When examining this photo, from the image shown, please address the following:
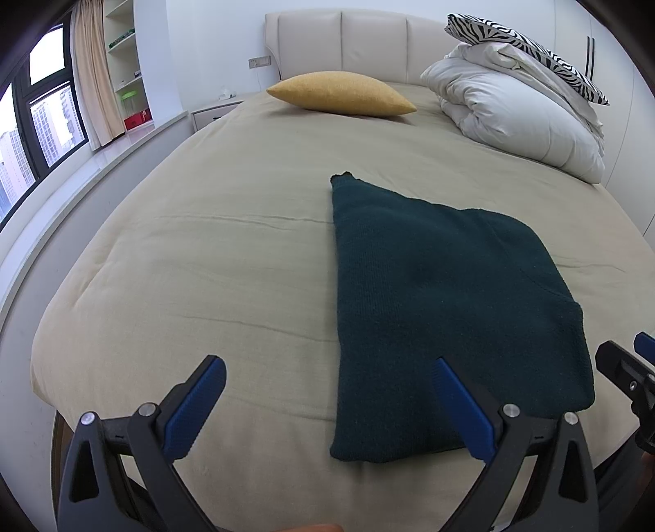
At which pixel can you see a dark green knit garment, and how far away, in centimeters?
(442, 311), 19.1 centimeters

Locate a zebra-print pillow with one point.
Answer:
(528,45)

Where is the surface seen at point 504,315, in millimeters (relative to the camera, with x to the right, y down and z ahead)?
(161, 29, 188)

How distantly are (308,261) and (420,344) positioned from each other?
0.429 feet

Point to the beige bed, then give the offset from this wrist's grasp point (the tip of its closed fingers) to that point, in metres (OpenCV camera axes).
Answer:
(205, 254), offset (-0.137, -0.067, 0.127)

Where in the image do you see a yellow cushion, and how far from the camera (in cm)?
(340, 93), 54.5 cm

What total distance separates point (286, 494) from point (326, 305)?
0.505 ft

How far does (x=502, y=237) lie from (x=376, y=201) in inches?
6.38

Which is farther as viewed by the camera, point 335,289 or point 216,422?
point 335,289

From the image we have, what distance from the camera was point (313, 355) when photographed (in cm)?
18.6

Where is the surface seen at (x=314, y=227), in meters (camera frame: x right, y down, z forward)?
(-0.015, -0.063, 0.279)

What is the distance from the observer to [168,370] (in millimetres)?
173

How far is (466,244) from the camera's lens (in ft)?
0.781

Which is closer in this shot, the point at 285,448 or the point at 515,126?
the point at 285,448

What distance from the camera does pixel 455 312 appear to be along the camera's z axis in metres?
0.191

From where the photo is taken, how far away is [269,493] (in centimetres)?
11.9

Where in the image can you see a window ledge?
[82, 172]

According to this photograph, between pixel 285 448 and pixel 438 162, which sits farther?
pixel 438 162

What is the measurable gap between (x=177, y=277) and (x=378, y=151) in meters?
0.403

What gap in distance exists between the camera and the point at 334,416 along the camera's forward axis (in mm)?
156

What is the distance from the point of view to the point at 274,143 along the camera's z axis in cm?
46.2

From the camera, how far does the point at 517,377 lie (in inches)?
5.96
